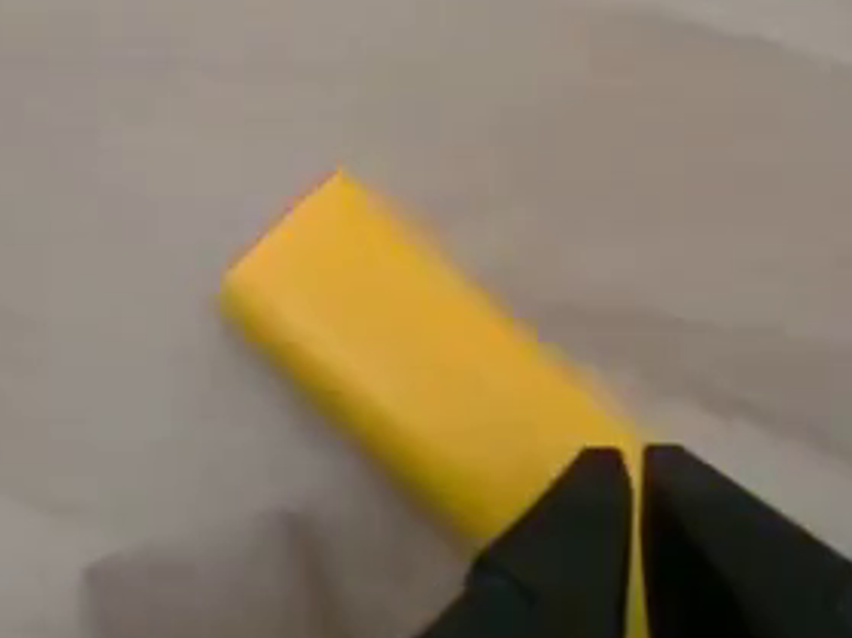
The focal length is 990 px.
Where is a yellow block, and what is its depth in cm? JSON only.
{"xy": [410, 361], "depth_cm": 12.6}
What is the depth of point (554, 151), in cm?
15.2
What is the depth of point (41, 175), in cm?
13.9
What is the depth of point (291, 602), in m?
0.129
